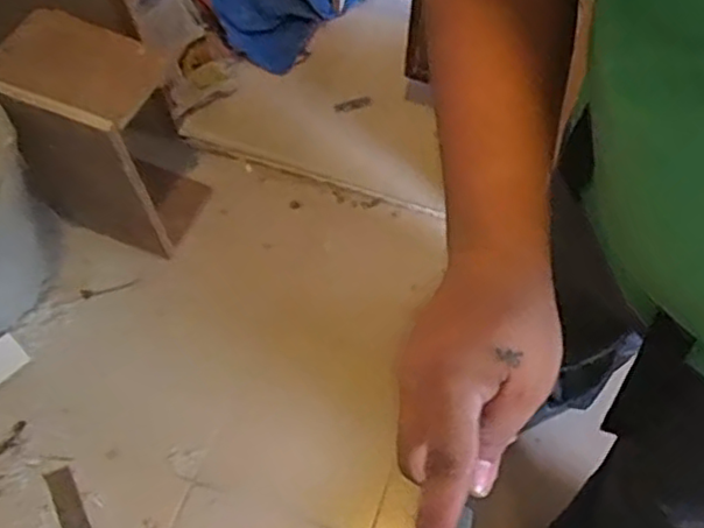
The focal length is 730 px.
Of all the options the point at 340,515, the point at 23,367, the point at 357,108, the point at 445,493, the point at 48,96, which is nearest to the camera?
the point at 445,493

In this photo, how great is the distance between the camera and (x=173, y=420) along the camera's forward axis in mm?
1287

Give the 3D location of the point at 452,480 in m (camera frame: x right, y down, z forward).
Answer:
(0.045, 0.097, 0.326)

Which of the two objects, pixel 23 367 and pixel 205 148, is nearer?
pixel 23 367

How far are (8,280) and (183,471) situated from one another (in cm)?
47.1

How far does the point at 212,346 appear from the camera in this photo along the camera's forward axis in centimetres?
135.6

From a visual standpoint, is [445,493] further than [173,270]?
No

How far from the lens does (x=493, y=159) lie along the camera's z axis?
370 millimetres

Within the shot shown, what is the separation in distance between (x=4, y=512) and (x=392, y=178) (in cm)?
88.4

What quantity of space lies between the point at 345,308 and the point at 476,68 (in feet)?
3.372

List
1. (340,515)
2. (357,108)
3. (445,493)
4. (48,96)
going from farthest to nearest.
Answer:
(357,108) → (340,515) → (48,96) → (445,493)

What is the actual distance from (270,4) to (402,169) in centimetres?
48.6

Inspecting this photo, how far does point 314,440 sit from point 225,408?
164 millimetres

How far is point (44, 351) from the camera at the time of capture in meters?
1.362

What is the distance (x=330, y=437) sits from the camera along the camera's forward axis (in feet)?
4.159

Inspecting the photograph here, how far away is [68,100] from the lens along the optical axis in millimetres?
1097

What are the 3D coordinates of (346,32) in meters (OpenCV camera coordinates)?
(-0.010, -0.513, 1.631)

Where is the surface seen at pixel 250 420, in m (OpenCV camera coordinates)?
(-0.174, 0.269, 1.284)

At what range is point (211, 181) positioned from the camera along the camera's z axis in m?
1.484

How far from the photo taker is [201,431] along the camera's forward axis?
1.275 meters

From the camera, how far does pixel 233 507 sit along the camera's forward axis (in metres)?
1.214

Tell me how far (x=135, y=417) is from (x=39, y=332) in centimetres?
24.9

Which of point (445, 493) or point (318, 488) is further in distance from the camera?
point (318, 488)
